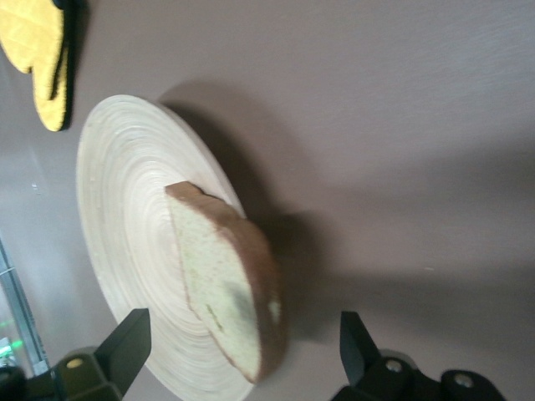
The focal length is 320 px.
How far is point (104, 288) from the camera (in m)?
0.41
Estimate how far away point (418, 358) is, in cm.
18.8
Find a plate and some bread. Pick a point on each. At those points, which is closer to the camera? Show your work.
Plate: at (124, 217), depth ≈ 37.4 cm
Bread: at (226, 278), depth ≈ 18.7 cm
Depths: 18.7 < 37.4
Closer to the camera: bread
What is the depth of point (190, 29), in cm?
25.7
